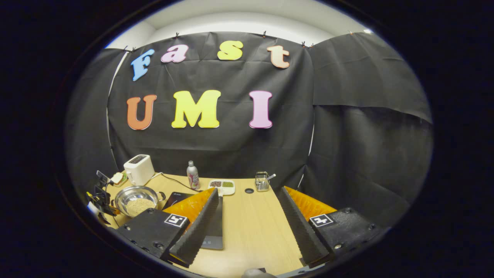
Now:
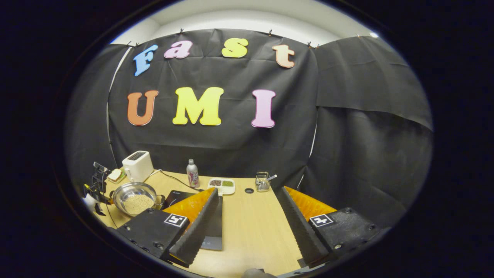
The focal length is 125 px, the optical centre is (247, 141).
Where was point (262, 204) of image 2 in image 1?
[262, 204]
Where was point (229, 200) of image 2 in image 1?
[230, 201]
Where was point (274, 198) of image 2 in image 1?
[274, 197]
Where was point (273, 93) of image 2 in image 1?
[269, 94]
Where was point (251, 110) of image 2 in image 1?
[248, 111]
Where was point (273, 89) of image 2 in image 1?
[269, 90]
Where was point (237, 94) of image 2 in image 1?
[234, 96]
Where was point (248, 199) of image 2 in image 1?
[248, 198]
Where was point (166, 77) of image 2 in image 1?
[164, 81]
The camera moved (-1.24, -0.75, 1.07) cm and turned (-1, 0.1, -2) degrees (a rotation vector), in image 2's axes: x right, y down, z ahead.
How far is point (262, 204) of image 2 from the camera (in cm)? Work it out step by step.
Same point in image 1: (262, 204)
Lens distortion: too large to triangulate
Depth: about 54.8 cm
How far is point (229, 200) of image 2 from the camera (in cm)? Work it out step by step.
Same point in image 1: (230, 201)
Lens distortion: too large to triangulate
Depth: about 55.9 cm
